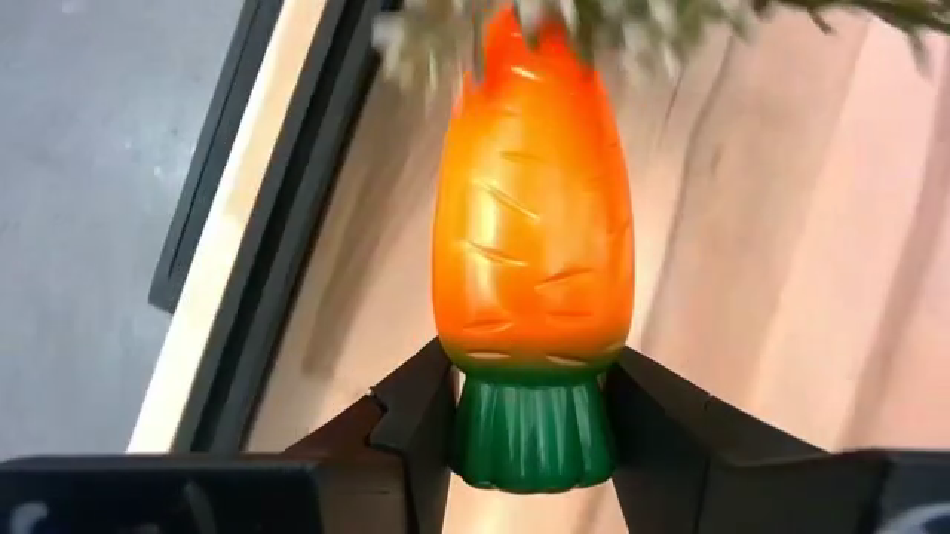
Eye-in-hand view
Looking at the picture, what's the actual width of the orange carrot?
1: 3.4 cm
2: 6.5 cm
1

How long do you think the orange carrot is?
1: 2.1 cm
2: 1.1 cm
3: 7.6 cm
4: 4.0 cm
3

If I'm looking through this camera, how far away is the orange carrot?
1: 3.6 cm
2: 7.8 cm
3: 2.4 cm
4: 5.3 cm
2

